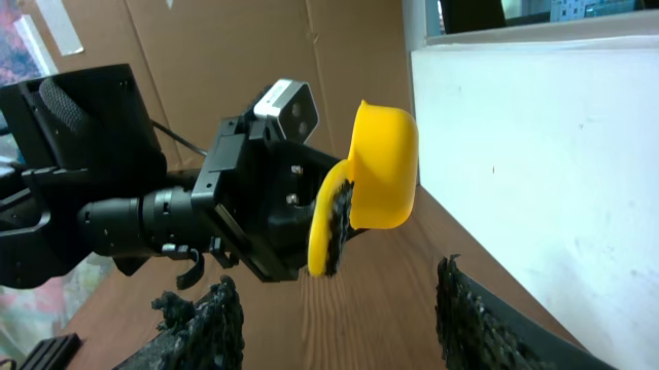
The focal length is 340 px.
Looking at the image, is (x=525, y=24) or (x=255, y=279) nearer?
(x=525, y=24)

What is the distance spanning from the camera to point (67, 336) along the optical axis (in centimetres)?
56.9

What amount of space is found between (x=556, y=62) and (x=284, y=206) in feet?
1.23

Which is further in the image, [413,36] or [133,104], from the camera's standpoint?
[413,36]

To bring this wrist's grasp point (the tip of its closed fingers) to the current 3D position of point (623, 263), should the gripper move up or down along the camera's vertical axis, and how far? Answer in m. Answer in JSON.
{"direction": "down", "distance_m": 0.047}

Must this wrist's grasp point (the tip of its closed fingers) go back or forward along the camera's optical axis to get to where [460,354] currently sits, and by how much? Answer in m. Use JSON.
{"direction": "back", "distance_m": 0.030}

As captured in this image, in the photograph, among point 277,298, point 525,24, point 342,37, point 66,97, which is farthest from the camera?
point 342,37

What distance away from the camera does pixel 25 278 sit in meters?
0.20

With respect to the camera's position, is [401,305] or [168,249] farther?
[401,305]

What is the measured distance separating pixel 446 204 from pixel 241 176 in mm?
670

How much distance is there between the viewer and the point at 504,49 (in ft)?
1.54

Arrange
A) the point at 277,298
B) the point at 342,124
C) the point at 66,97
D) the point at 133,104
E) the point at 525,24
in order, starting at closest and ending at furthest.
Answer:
the point at 66,97 → the point at 133,104 → the point at 525,24 → the point at 277,298 → the point at 342,124

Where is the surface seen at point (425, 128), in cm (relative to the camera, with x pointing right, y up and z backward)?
(23.9, 13.1, -80.4)

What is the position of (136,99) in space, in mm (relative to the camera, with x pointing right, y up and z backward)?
(-116, 52, -203)

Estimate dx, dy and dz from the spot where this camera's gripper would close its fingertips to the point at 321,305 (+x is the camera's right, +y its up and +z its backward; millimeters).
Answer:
(-8, -170, -463)

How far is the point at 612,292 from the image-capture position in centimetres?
35.5

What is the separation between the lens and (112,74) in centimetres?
18.8

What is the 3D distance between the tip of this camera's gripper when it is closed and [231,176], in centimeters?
10.1

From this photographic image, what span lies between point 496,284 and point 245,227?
0.50m

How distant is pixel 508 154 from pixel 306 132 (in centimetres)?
37.3

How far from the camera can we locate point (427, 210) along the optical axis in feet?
2.58

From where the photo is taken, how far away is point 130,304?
64.5 centimetres

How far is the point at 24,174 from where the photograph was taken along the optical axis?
0.19 meters

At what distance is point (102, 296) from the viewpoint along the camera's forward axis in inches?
27.01

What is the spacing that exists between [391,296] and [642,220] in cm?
34.2

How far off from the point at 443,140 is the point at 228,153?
0.63 m

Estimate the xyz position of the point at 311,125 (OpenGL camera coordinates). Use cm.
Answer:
(-1.2, 4.5, -26.2)
